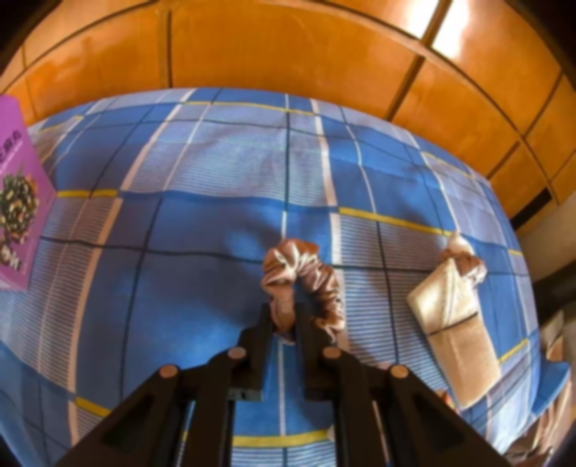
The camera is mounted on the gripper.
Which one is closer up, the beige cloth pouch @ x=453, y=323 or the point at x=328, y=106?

It looks like the beige cloth pouch @ x=453, y=323 is nearer.

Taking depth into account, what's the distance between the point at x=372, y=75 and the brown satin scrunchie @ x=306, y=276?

The distance is about 340 mm.

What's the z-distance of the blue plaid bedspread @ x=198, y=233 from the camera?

140 mm from the camera.

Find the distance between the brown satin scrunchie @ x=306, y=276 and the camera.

It's roughly 125 mm from the lens.

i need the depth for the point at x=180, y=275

That's 125 mm.

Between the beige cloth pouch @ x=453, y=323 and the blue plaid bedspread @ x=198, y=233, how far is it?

I get 187 mm.

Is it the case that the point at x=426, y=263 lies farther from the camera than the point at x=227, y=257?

yes

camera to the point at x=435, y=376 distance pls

Estimated at 121 mm.

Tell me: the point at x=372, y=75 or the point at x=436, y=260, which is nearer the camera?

The point at x=436, y=260, it seems.

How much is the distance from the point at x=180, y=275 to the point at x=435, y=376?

Estimated: 200 mm.

